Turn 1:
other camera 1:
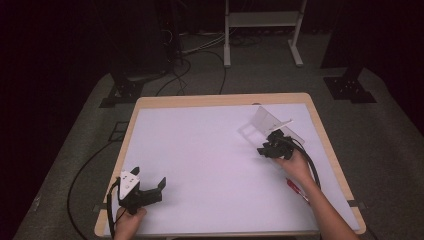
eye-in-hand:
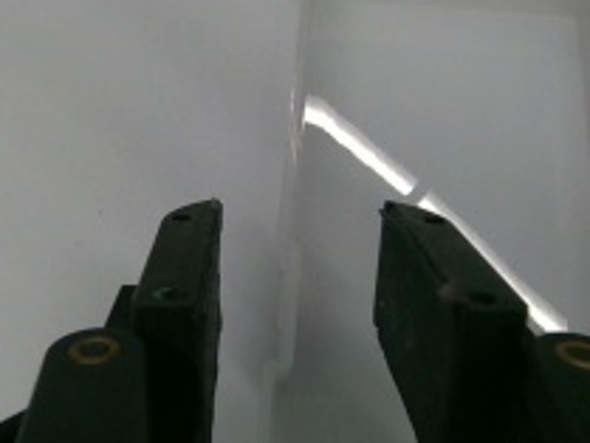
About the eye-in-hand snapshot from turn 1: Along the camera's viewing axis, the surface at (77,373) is 6.3 cm out.
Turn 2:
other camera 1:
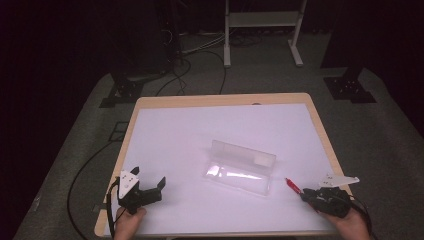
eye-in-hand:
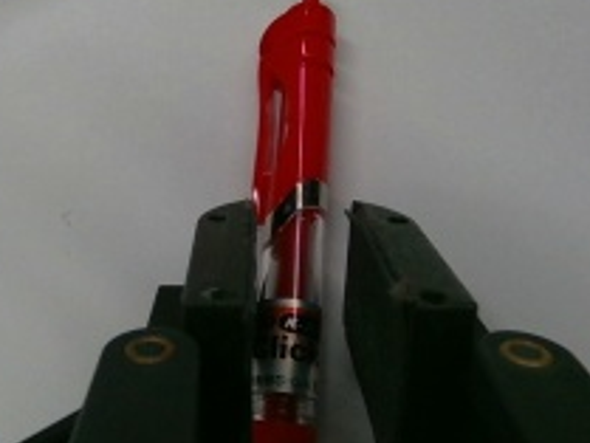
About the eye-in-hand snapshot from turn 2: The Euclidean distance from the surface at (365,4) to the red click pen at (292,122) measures 5.6 cm.
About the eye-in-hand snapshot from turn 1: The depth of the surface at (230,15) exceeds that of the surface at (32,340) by 3.0 cm.
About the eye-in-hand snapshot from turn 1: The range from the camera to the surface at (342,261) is 13.6 cm.
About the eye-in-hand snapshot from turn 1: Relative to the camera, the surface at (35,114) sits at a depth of 14.5 cm.
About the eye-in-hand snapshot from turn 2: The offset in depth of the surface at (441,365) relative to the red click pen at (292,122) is -3.3 cm.
